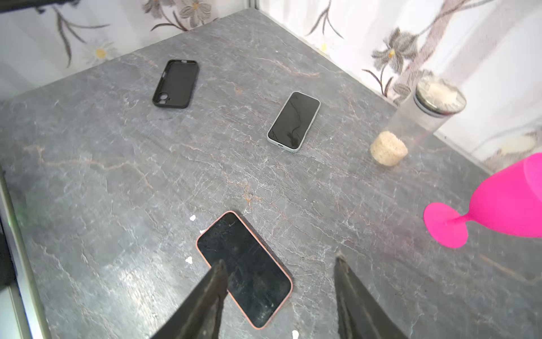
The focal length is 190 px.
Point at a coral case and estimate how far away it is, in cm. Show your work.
Pixel: (288, 282)
Edge pixels: (210, 226), (279, 308)
Span in the image = sqrt((279 - 210)^2 + (308 - 226)^2) = 107 px
Actual span ≈ 15.0 cm
Depth = focal length * actual span / span in the image = 190 * 15.0 / 107 = 26.6 cm
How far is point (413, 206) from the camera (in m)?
0.356
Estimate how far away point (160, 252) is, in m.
0.294
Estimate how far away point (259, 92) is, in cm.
46.6
